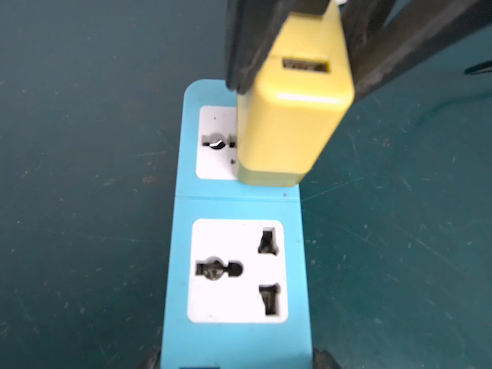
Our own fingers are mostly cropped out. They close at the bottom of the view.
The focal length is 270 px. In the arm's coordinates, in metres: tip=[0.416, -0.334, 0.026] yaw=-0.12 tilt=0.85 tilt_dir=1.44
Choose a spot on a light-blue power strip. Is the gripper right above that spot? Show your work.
Light-blue power strip: pixel (236, 345)
Going straight down, the gripper lands at: (239, 366)
Gap right in the picture ~ -0.001 m
Gap up in the picture ~ 0.007 m
Picture right, in the arm's axes = (cos(yaw), sin(yaw)) = (cos(-0.12), sin(-0.12)) = (0.993, -0.120)
Picture up, in the arm's axes = (-sin(yaw), cos(yaw)) = (0.120, 0.993)
Move = gap right * picture right + gap up * picture up = -0.001 * (0.993, -0.120) + 0.007 * (0.120, 0.993) = (0.000, 0.007) m
Goal = tip + move = (0.416, -0.334) + (0.000, 0.007) = (0.416, -0.327) m
Length of the move = sqrt(0.000**2 + 0.007**2) = 0.007 m
Lined up (within 0.02 m)? 0.007 < 0.02, so yes
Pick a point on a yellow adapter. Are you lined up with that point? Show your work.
Yellow adapter: pixel (290, 126)
Going straight down, the gripper lands at: (239, 366)
Gap right in the picture ~ 0.014 m
Gap up in the picture ~ 0.059 m
Picture right, in the arm's axes = (cos(yaw), sin(yaw)) = (cos(-0.12), sin(-0.12)) = (0.993, -0.120)
Picture up, in the arm's axes = (-sin(yaw), cos(yaw)) = (0.120, 0.993)
Move = gap right * picture right + gap up * picture up = 0.014 * (0.993, -0.120) + 0.059 * (0.120, 0.993) = (0.021, 0.057) m
Goal = tip + move = (0.416, -0.334) + (0.021, 0.057) = (0.437, -0.277) m
Length of the move = sqrt(0.021**2 + 0.057**2) = 0.061 m
Lined up (within 0.02 m)? 0.061 >= 0.02, so no
